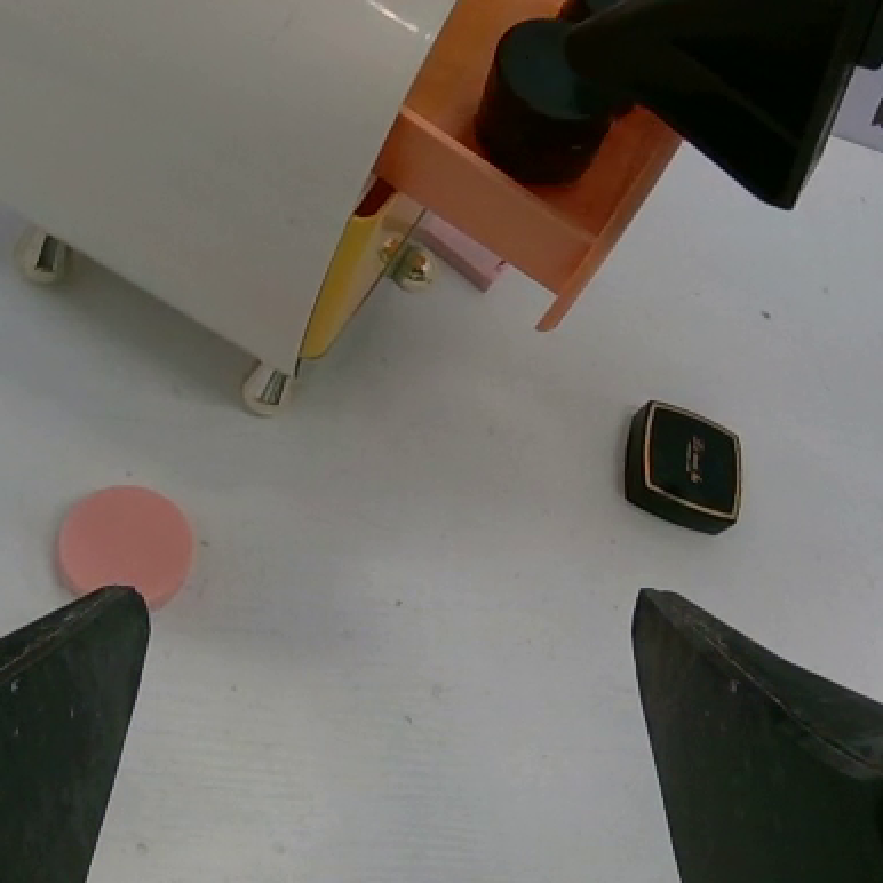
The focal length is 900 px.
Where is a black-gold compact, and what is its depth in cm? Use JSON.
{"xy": [680, 470], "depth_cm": 50.4}
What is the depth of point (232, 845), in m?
0.361
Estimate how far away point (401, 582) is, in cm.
43.7
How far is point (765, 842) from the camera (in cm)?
9.3
